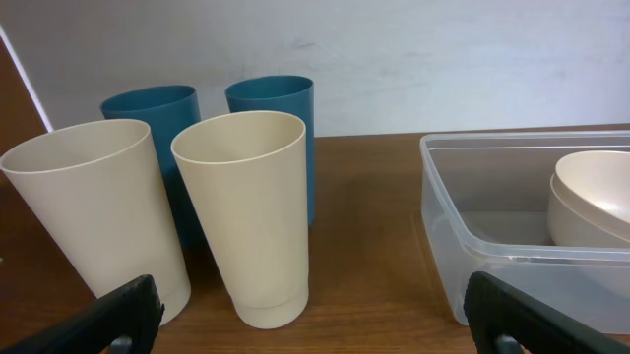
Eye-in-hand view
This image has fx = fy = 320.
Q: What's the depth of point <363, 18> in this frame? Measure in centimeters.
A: around 52.8 cm
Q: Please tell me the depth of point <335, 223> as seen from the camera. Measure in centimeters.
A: around 39.3 cm
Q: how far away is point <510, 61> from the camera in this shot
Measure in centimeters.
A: around 55.4 cm
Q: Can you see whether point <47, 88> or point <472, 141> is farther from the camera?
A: point <47, 88>
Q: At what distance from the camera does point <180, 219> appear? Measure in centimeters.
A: around 34.8 cm
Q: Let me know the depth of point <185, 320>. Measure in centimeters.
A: around 28.7 cm
